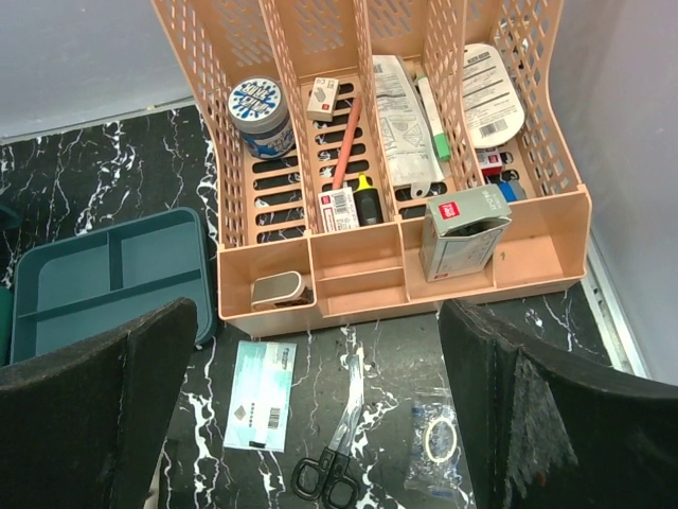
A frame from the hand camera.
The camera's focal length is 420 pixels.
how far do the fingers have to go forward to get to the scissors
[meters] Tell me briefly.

Still 0.010 m.

